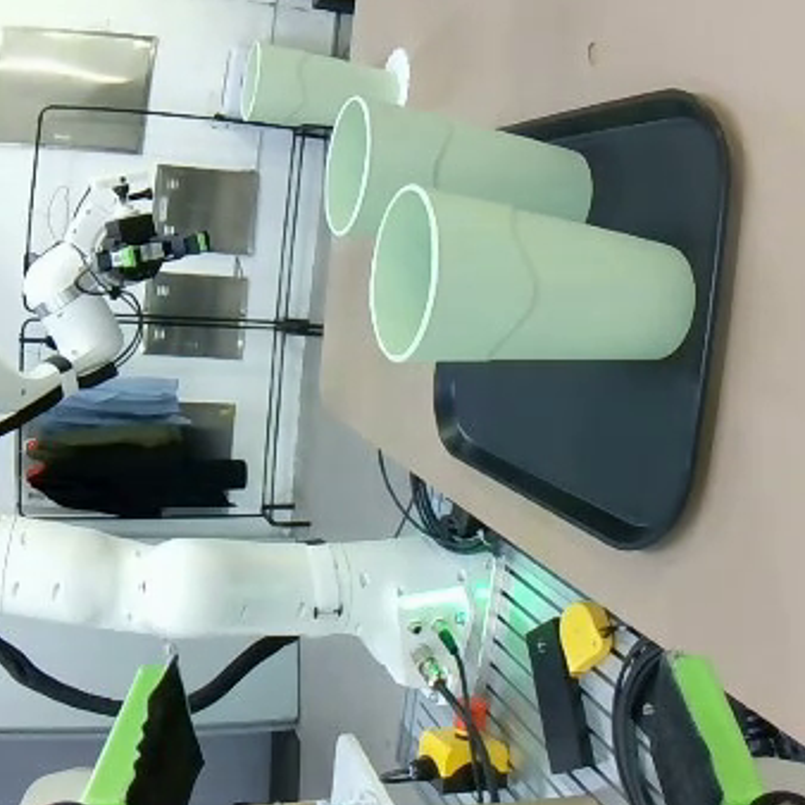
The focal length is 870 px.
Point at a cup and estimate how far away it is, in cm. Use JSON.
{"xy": [477, 279], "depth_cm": 38.5}
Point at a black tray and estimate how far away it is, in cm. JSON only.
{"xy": [594, 439], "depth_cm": 53.6}
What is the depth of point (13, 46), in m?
3.659
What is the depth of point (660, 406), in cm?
47.0
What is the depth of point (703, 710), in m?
0.115
